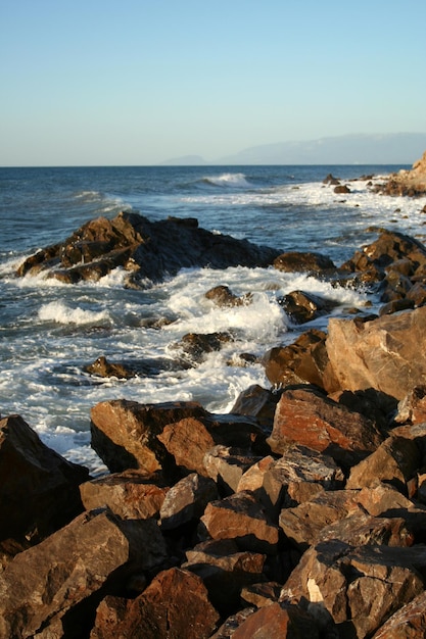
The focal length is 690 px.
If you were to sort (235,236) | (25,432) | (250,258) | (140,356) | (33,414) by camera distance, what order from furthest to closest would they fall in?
(235,236), (250,258), (140,356), (33,414), (25,432)

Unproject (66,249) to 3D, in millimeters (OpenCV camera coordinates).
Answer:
(-4366, -2091, 20609)

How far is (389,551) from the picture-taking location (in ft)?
13.0

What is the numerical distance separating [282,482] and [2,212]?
37462 millimetres

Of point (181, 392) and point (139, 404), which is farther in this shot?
point (181, 392)

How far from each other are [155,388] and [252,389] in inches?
91.6

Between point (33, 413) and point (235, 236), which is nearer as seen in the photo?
point (33, 413)

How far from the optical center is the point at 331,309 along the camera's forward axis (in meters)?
15.6

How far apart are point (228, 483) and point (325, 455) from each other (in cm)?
85

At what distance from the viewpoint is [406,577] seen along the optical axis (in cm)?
363

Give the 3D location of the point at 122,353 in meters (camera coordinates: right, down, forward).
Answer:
(-1.65, 0.62, 12.53)

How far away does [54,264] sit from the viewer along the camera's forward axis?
67.5 feet

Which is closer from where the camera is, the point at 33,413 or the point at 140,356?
the point at 33,413

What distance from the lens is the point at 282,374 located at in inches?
399

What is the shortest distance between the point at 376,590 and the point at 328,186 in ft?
216

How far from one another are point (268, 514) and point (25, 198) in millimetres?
48914

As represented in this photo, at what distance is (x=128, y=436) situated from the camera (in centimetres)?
671

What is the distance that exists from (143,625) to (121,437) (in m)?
2.91

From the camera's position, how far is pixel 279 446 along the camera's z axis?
6.59 m

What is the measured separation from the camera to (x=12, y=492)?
5770 mm

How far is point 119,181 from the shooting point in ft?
257

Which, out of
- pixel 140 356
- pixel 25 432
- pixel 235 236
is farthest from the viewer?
pixel 235 236

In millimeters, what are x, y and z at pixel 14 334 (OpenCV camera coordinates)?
(-4129, 309, 14367)
